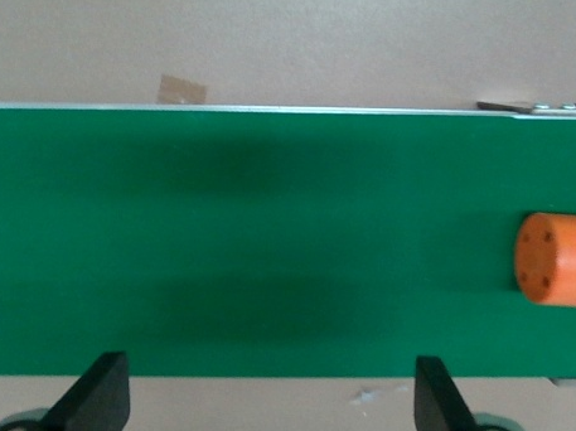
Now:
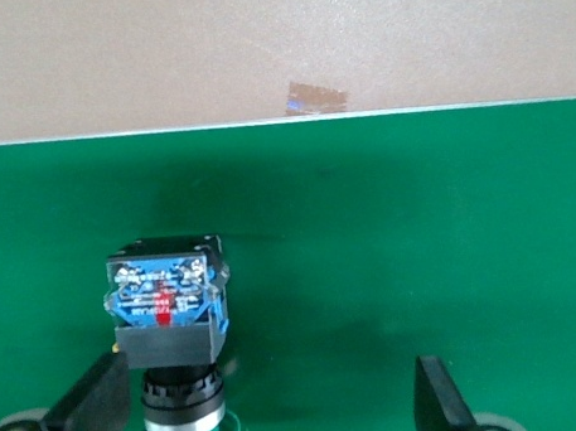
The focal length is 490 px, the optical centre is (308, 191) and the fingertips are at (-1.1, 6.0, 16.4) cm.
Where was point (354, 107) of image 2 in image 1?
[213, 100]
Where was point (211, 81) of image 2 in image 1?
[98, 67]
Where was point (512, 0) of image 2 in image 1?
[340, 27]
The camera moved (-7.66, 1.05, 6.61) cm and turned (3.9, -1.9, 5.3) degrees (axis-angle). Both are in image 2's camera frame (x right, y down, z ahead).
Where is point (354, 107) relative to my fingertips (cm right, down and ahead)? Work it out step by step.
Match in image 1: (213, 100)
Lens distortion: small
Without the rotation = (213, 100) rotated by (-3.9, 1.9, -5.3) degrees = (224, 143)
Disparity in x = 224 - 354 = -130 px
Pixels from centre = 224 - 308 = -84 px
Depth = (focal length × move right - pixels from centre × move ahead) / disparity = (490 × (-7.66) - (-84) × 6.61) / (-130) = (-3753.4 - (-555.24)) / (-130) = -3198.16 / (-130) = 24.6 cm
Right of the camera = (x - centre x) × depth / focal length = (354 - 308) × 24.6 / 490 = 2.3 cm
Down from the camera = (y - centre y) × depth / focal length = (107 - 191) × 24.6 / 490 = -4.2 cm
From the fingertips = (right, down, depth) - fingertips = (2.3, -4.2, 24.6) - (-1.1, 6.0, 16.4) = (3.4, -10.2, 8.2) cm
Would closing now pinch that exact spot? no
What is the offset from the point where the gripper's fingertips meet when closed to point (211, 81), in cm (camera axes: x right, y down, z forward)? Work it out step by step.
Match in image 1: (98, 67)
Lens distortion: small
Without the rotation = (98, 67) rotated by (-3.9, 1.9, -5.3) degrees = (111, 122)
Disparity in x = 111 - 211 = -100 px
Pixels from centre = 111 - 308 = -197 px
Depth = (focal length × move right - pixels from centre × move ahead) / disparity = (490 × (-7.66) - (-197) × 6.61) / (-100) = (-3753.4 - (-1302.17)) / (-100) = -2451.23 / (-100) = 24.5 cm
Right of the camera = (x - centre x) × depth / focal length = (211 - 308) × 24.5 / 490 = -4.8 cm
Down from the camera = (y - centre y) × depth / focal length = (81 - 191) × 24.5 / 490 = -5.5 cm
From the fingertips = (right, down, depth) - fingertips = (-4.8, -5.5, 24.5) - (-1.1, 6.0, 16.4) = (-3.7, -11.5, 8.1) cm
Would closing now pinch that exact spot? no
